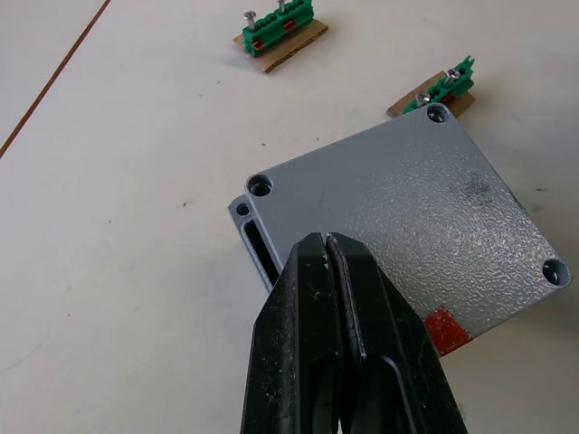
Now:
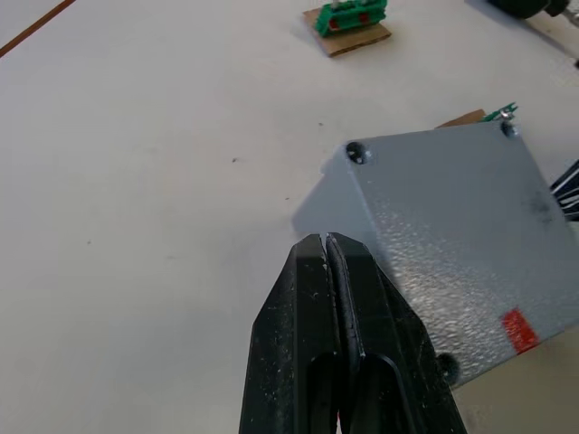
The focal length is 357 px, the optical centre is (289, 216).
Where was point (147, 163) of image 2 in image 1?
[110, 228]
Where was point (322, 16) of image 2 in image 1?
[246, 39]
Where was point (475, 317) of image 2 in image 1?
hidden
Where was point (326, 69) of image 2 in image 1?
[262, 87]
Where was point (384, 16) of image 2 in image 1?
[312, 14]
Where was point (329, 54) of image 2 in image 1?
[264, 71]
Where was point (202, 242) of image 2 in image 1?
[164, 287]
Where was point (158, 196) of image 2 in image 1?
[122, 255]
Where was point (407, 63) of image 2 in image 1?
[350, 51]
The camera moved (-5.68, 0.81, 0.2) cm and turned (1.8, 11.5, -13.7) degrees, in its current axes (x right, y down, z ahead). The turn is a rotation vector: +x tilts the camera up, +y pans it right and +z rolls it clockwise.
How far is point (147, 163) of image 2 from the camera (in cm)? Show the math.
In image 1: (110, 228)
Lens distortion: small
Without the rotation = (110, 228) rotated by (-1.8, -11.5, 13.7) degrees = (11, 184)
Disparity in x = 11 − 147 = -136 px
Pixels from centre = 11 − 289 = -278 px
Depth = (focal length × move right − pixels from centre × move ahead) ÷ disparity = (357 × (-5.68) − (-278) × 0.2) ÷ (-136) = (-2027.76 − (-55.6)) ÷ (-136) = -1972.16 ÷ (-136) = 14.5 cm
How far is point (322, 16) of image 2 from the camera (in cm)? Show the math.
In image 1: (246, 39)
Lens distortion: small
Without the rotation = (246, 39) rotated by (-1.8, -11.5, 13.7) degrees = (216, 33)
Disparity in x = 216 − 322 = -106 px
Pixels from centre = 216 − 289 = -73 px
Depth = (focal length × move right − pixels from centre × move ahead) ÷ disparity = (357 × (-5.68) − (-73) × 0.2) ÷ (-106) = (-2027.76 − (-14.6)) ÷ (-106) = -2013.16 ÷ (-106) = 19.0 cm
